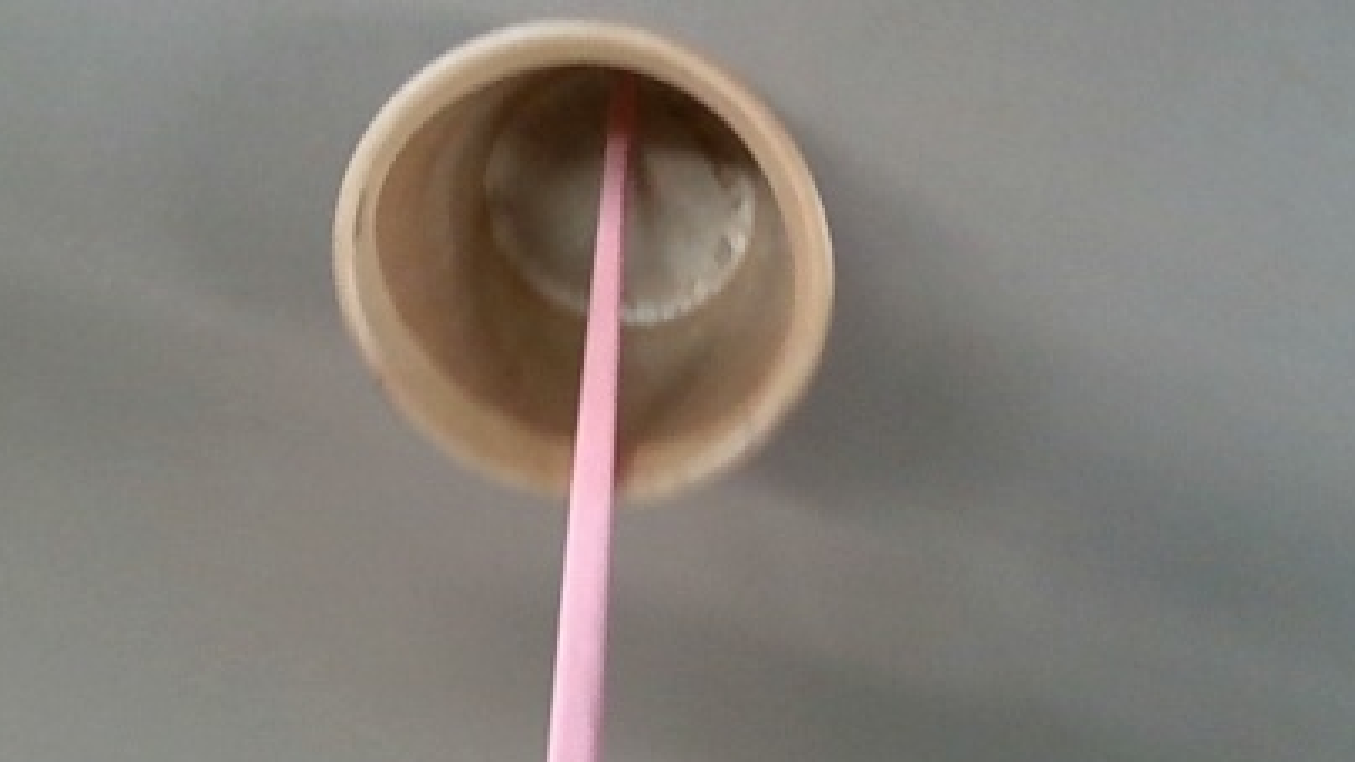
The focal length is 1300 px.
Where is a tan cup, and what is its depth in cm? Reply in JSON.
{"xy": [461, 240], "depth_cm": 28.2}
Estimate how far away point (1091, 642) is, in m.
0.345
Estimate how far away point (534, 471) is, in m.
0.220
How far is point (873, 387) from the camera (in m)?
0.336
